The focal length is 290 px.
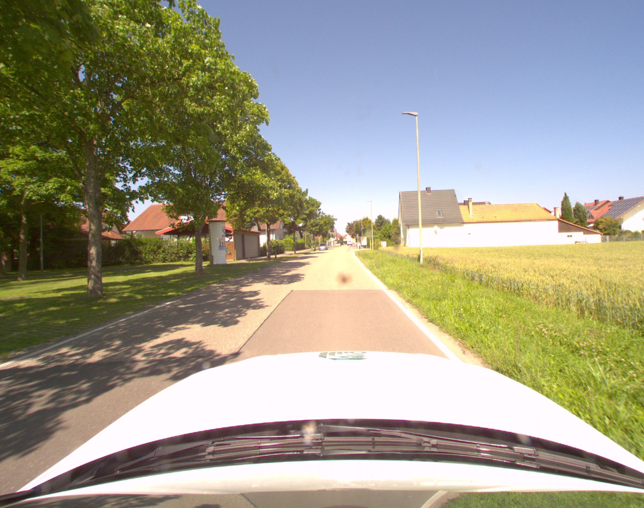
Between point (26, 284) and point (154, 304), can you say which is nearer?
point (154, 304)

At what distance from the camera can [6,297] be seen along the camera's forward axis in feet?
30.3

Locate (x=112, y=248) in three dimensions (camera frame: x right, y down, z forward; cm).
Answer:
(-1817, -53, 2691)

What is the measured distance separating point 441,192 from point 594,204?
47.8 meters

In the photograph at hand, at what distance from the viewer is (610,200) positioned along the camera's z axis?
62.9m

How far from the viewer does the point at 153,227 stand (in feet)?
138

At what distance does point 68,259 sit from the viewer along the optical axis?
25845mm

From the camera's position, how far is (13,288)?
12197 mm

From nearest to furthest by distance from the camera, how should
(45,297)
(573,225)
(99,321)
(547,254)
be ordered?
1. (99,321)
2. (45,297)
3. (547,254)
4. (573,225)

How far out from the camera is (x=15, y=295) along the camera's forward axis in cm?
986

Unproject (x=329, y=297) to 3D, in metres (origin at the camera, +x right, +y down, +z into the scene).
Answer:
(0.23, 1.18, 8.17)

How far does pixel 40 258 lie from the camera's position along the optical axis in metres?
20.9

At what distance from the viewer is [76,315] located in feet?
24.3

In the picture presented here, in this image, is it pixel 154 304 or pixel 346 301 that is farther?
pixel 154 304

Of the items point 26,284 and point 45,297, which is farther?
point 26,284

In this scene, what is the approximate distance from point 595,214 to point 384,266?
74.5 m

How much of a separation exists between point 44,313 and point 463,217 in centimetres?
4932

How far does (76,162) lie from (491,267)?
1340cm

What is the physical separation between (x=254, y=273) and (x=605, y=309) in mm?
14804

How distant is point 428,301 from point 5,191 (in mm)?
20542

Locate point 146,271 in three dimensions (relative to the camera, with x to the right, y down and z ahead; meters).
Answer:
(-11.51, 1.08, 20.28)

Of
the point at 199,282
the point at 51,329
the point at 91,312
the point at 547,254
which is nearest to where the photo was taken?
the point at 51,329

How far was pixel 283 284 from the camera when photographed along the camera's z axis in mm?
11084
